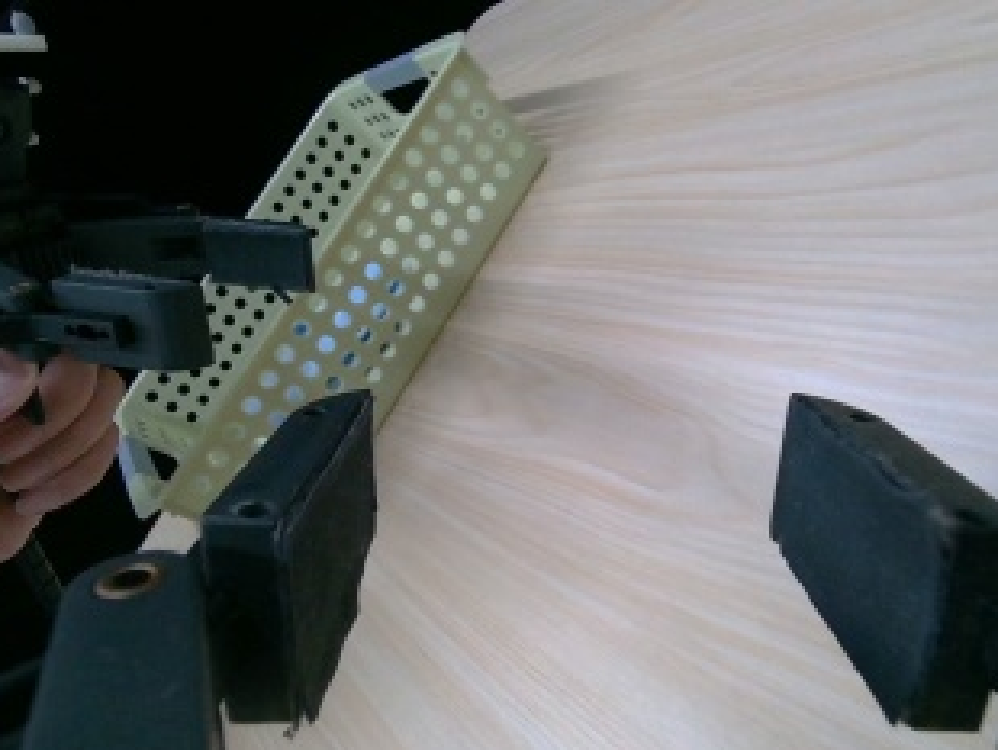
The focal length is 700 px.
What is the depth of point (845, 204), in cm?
23.8
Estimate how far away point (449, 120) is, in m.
0.369
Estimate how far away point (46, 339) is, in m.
0.190
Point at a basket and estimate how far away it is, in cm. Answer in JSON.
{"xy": [400, 185], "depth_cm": 36.5}
